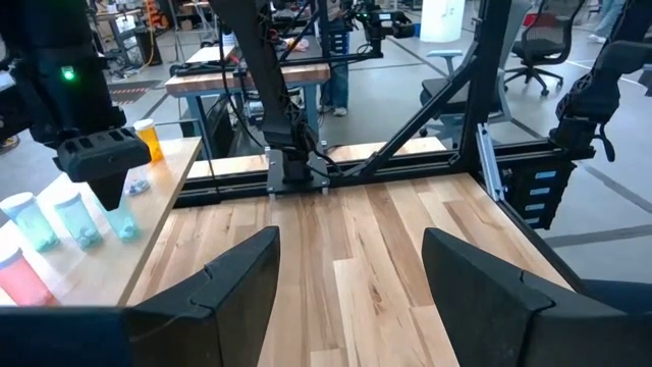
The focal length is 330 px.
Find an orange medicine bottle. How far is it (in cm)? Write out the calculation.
Position in the image: (144, 125)
Opposite edges: (142, 120), (154, 162)
Apparent span = sqrt((154 - 142)^2 + (162 - 120)^2) = 44 px
Physical span: about 6.4 cm
Depth = focal length * physical span / apparent span = 330 * 6.4 / 44 = 48.0 cm
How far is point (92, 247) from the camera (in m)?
0.352
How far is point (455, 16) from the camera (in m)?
4.650
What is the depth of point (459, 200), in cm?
62.4
